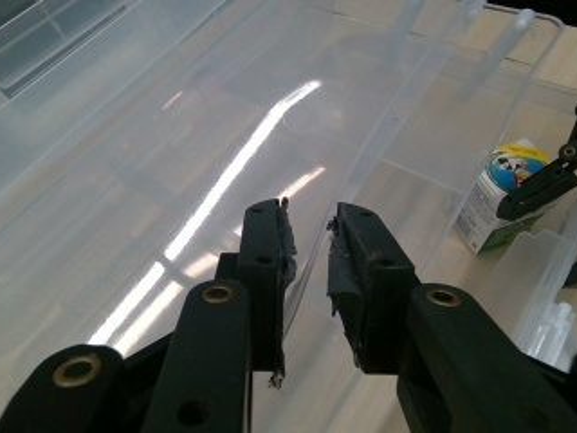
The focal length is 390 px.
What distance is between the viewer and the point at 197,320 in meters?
0.07

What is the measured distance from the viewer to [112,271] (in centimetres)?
30.3

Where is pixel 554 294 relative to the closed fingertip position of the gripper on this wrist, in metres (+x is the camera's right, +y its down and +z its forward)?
(0.114, 0.028, 0.065)

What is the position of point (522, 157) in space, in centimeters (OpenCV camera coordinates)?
(15.1, -3.8, 25.8)

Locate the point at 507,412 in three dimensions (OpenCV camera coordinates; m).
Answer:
(0.028, 0.025, 0.050)

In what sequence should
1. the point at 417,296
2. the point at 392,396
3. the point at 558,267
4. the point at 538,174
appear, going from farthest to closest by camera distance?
1. the point at 392,396
2. the point at 538,174
3. the point at 558,267
4. the point at 417,296

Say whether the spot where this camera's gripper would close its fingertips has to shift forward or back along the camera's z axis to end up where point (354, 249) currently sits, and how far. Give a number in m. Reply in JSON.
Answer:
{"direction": "back", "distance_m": 0.022}

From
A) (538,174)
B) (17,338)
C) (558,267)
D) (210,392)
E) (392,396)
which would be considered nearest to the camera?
(210,392)

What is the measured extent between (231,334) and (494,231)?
0.813ft

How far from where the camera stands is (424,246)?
299 millimetres

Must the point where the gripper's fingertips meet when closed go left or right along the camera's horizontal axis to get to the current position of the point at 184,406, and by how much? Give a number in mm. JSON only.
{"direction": "left", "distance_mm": 19}

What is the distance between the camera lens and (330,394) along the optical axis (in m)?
0.25

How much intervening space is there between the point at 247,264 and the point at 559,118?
387 millimetres

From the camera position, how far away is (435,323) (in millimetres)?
66

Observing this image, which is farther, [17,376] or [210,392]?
[17,376]

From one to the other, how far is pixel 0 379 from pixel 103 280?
91 mm

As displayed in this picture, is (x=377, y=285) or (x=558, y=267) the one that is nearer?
(x=377, y=285)

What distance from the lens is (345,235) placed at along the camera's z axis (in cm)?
10.2

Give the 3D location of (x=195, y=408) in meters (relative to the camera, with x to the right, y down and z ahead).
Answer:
(-0.012, 0.025, 0.051)

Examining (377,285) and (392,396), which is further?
(392,396)

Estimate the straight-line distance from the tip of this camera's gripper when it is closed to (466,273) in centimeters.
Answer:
21.6

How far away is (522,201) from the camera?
221mm

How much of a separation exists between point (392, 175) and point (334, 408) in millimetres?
192

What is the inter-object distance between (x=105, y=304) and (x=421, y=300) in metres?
0.28

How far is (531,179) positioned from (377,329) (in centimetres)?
18.9

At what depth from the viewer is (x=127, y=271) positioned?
302 mm

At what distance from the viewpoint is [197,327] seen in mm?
65
